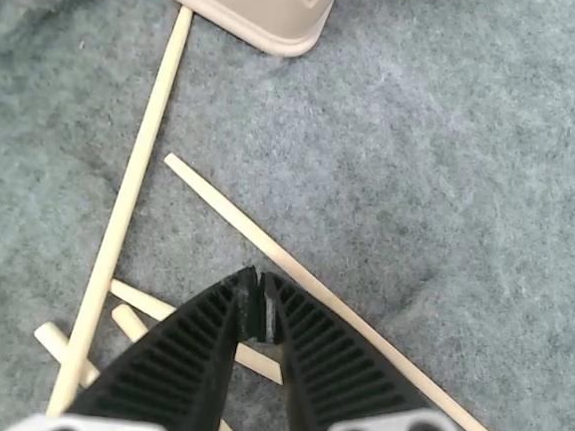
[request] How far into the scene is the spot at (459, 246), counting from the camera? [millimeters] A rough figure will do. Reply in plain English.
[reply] About 192 mm from the camera.
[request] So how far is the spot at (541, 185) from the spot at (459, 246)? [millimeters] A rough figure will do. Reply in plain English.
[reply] It comes to 60 mm.
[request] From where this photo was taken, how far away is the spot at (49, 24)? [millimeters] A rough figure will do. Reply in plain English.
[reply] I'd say 151 mm.
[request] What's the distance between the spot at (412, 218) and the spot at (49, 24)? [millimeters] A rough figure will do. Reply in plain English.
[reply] ~151 mm
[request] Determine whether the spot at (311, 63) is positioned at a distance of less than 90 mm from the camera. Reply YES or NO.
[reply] NO
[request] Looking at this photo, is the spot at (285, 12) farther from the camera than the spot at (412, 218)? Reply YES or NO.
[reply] NO
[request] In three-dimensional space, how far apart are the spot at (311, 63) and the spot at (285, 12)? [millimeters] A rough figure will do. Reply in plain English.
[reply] The distance is about 30 mm.
